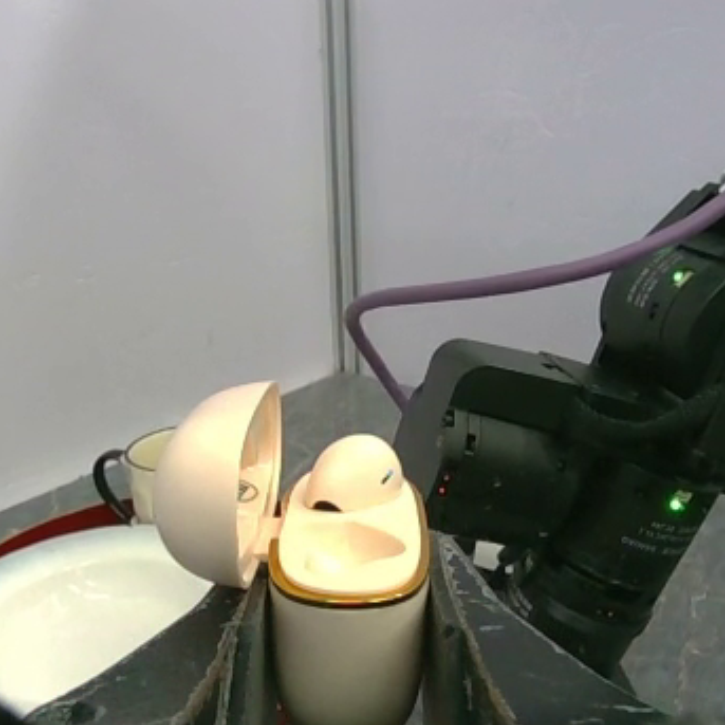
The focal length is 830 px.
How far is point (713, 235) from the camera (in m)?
0.291
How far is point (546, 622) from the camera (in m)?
0.325
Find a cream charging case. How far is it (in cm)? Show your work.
Position in the image: (349, 567)
Endpoints: (205, 400), (415, 694)
Apparent size = √((415 − 205)² + (694 − 400)²) = 361 px
Physical size ≈ 5.1 cm
Distance from the camera = focal length × physical size ÷ apparent size = 830 × 5.1 ÷ 361 = 11.7 cm
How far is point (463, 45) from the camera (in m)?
0.860
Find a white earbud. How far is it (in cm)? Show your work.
Position in the image: (356, 476)
Endpoints: (311, 472), (400, 472)
Apparent size = 400 − 311 = 89 px
Physical size ≈ 1.4 cm
Distance from the camera = focal length × physical size ÷ apparent size = 830 × 1.4 ÷ 89 = 13.1 cm
